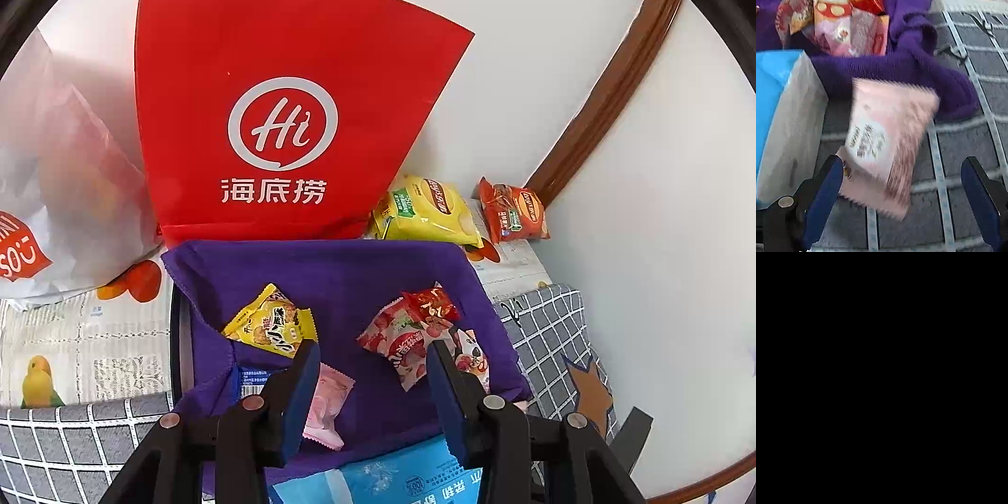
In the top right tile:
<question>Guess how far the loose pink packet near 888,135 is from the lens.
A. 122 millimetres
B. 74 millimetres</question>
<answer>A</answer>
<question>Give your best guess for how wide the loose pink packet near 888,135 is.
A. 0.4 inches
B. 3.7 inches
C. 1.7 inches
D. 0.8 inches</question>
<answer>C</answer>
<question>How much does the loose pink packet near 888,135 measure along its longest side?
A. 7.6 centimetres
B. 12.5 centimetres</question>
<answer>A</answer>
